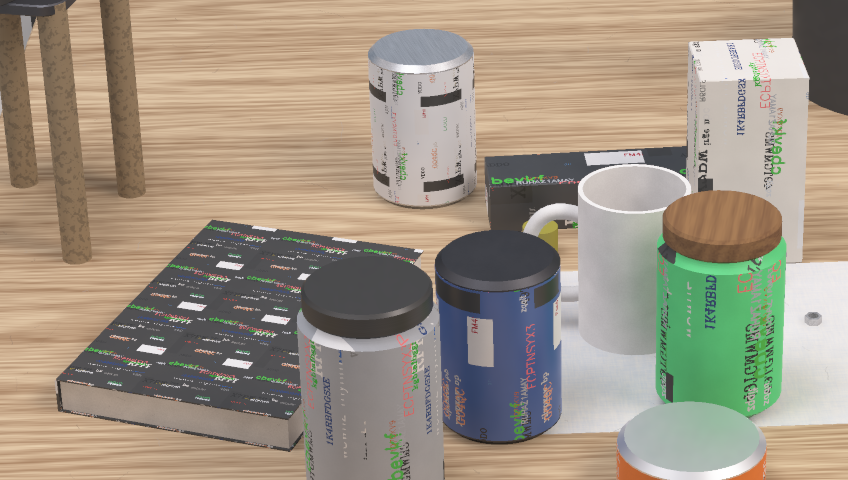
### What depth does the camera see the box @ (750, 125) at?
around 5.6ft

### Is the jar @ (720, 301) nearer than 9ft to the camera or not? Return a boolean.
true

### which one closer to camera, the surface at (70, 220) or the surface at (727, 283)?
the surface at (727, 283)

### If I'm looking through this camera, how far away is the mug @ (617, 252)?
around 5.3ft

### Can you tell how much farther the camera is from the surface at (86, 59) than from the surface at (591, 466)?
around 1.9ft

